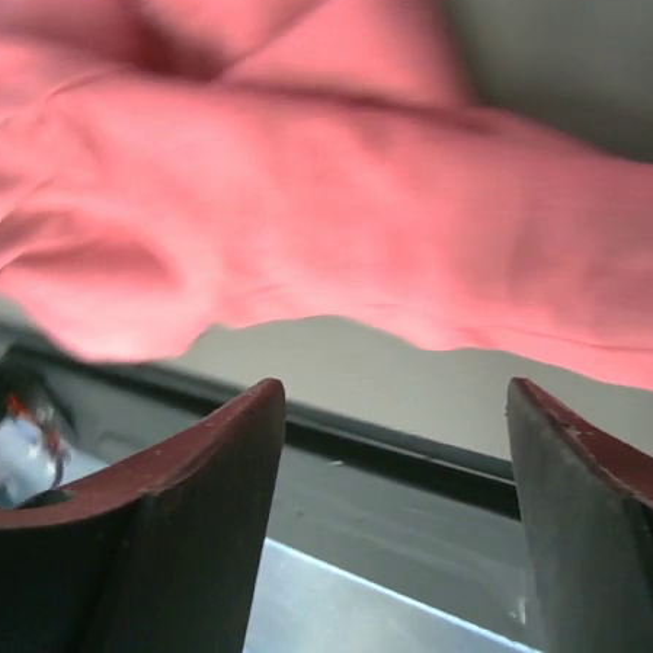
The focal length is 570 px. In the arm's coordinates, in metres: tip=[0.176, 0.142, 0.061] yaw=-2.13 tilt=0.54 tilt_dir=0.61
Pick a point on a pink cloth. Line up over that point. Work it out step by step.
Pink cloth: at (236, 140)
Spot straight below the gripper: (450, 314)
Gap right in the picture ≈ -0.053 m
Gap up in the picture ≈ 0.051 m
Picture right, in the arm's axes = (cos(yaw), sin(yaw)) = (cos(-2.13), sin(-2.13)) = (-0.531, -0.848)
Picture up, in the arm's axes = (-sin(yaw), cos(yaw)) = (0.848, -0.531)
Move = gap right * picture right + gap up * picture up = -0.053 * (-0.531, -0.848) + 0.051 * (0.848, -0.531) = (0.071, 0.018) m
Target = tip + move = (0.176, 0.142) + (0.071, 0.018) = (0.247, 0.160) m
Length of the move = sqrt(0.071^2 + 0.018^2) = 0.073 m
Already lined up (within 0.02 m)? 0.073 >= 0.02, so no
